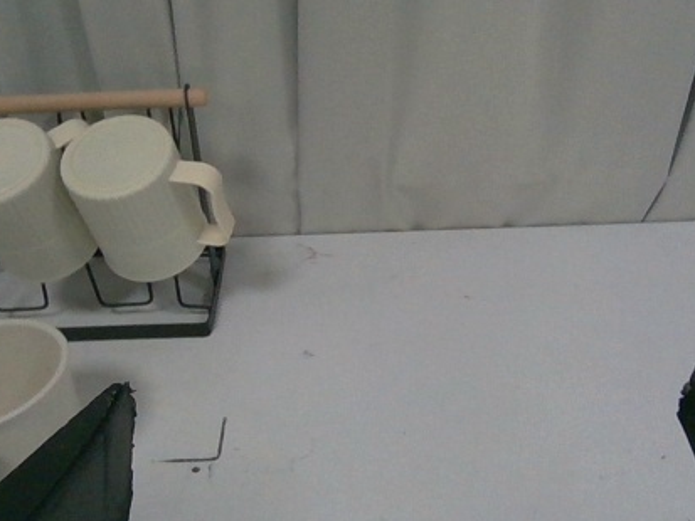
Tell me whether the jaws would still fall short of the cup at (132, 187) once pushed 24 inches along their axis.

no

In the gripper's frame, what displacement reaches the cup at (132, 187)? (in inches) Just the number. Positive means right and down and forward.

[-5.1, 4.5, 11.9]

